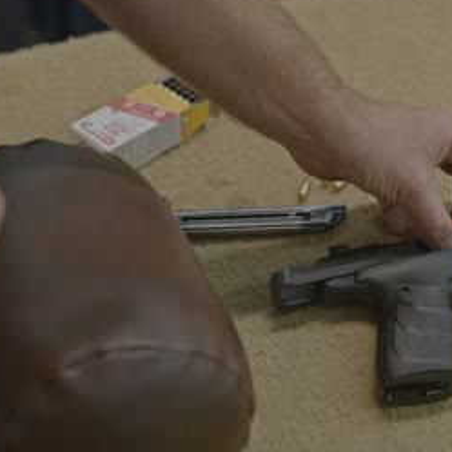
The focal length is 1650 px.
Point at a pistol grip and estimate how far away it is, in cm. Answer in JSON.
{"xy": [418, 345], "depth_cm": 98.3}
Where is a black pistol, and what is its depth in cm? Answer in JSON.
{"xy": [442, 289], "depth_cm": 102.0}
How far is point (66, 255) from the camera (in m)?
0.837
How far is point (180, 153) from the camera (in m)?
1.186
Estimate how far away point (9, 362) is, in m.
0.807
